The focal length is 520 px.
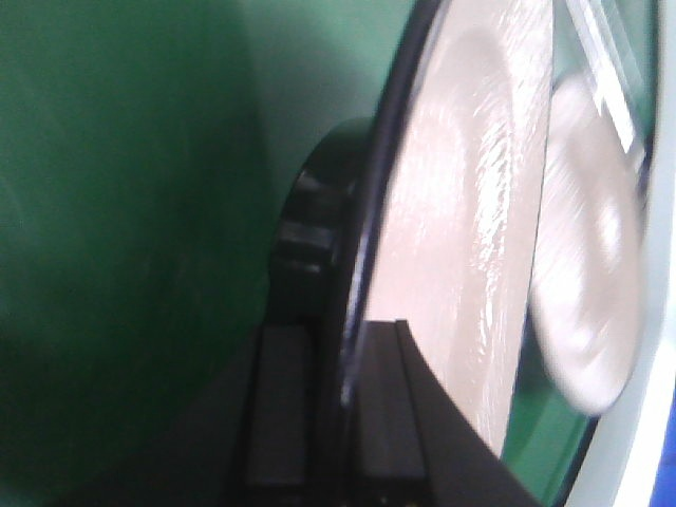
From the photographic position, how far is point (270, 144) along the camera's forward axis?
0.689 ft

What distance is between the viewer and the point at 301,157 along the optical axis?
0.727 ft

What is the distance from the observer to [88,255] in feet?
0.521

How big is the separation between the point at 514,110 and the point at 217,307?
137 millimetres

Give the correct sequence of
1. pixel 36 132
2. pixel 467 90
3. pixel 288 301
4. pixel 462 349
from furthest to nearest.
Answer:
pixel 462 349 → pixel 467 90 → pixel 36 132 → pixel 288 301

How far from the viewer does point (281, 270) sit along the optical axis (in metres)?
0.101

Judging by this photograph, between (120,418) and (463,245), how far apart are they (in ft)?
0.462

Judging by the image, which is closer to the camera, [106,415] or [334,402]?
[334,402]

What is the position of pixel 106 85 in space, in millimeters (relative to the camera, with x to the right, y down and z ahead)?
(-69, -46, 164)

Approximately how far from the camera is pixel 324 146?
147 mm

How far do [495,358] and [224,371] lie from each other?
0.183 meters

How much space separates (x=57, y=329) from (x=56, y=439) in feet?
0.105

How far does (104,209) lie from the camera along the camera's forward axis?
162 mm

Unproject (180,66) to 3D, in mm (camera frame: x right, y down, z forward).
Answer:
(-51, -58, 183)

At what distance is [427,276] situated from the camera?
0.202 meters

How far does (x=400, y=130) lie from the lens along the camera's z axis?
0.092m

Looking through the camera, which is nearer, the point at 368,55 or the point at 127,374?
the point at 127,374

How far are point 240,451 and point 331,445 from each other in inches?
0.52

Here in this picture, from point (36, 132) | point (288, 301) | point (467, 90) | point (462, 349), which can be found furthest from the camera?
point (462, 349)

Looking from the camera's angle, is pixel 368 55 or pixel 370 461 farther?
pixel 368 55

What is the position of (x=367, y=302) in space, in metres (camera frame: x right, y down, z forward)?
(0.007, 0.012, 0.086)

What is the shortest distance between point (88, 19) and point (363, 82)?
129mm

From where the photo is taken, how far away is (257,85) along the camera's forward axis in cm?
20.7
